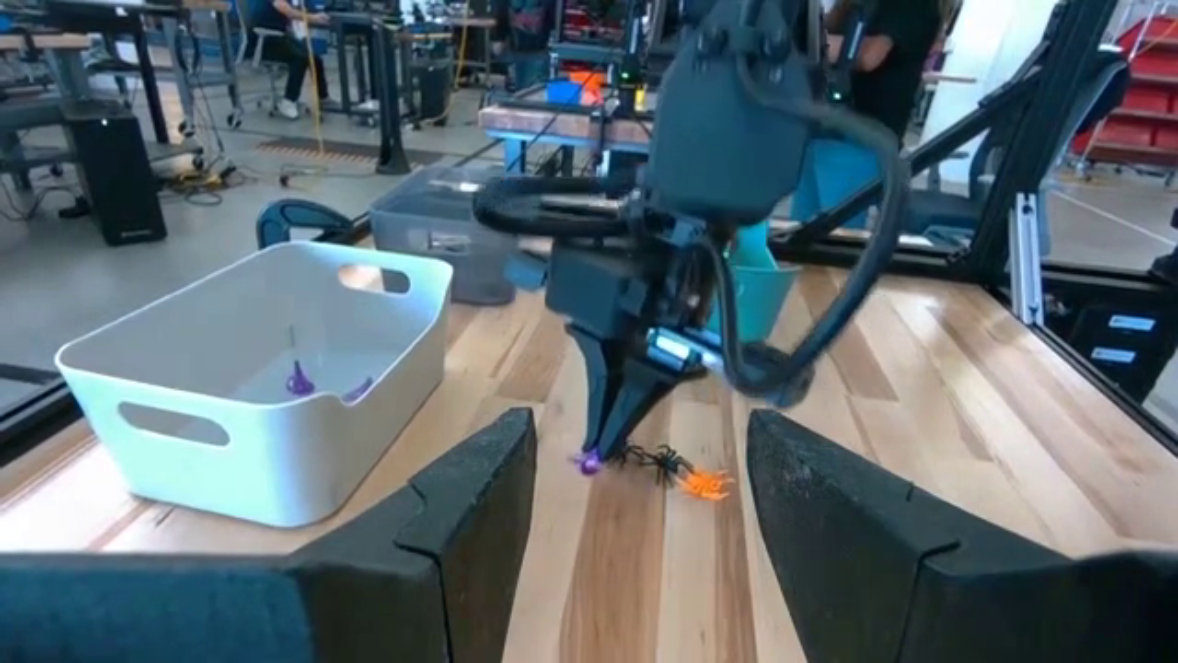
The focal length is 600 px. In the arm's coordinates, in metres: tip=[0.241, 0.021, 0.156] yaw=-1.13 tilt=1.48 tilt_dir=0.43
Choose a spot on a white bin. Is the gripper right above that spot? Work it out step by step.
White bin: at (277, 376)
Spot straight below the gripper: below the image
Error right in the image ≈ -0.226 m
Error up in the image ≈ 0.278 m
Image right, in the arm's axes = (cos(yaw), sin(yaw)) = (cos(-1.13), sin(-1.13)) = (0.427, -0.904)
Image up, in the arm's axes = (-sin(yaw), cos(yaw)) = (0.904, 0.427)
Move = error right * image right + error up * image up = -0.226 * (0.427, -0.904) + 0.278 * (0.904, 0.427) = (0.155, 0.323) m
New position = tip + move = (0.241, 0.021) + (0.155, 0.323) = (0.396, 0.344) m
Distance to move = sqrt(0.155^2 + 0.323^2) = 0.358 m
Lined up (within 0.02 m)? 0.358 >= 0.02, so no
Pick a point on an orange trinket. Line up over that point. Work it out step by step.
Orange trinket: at (705, 483)
Spot straight below the gripper: below the image
Error right in the image ≈ 0.067 m
Error up in the image ≈ 0.195 m
Image right, in the arm's axes = (cos(yaw), sin(yaw)) = (cos(-1.13), sin(-1.13)) = (0.427, -0.904)
Image up, in the arm's axes = (-sin(yaw), cos(yaw)) = (0.904, 0.427)
Move = error right * image right + error up * image up = 0.067 * (0.427, -0.904) + 0.195 * (0.904, 0.427) = (0.205, 0.023) m
New position = tip + move = (0.241, 0.021) + (0.205, 0.023) = (0.446, 0.044) m
Distance to move = sqrt(0.205^2 + 0.023^2) = 0.206 m
Lined up to begin with (within 0.02 m)? 0.206 >= 0.02, so no
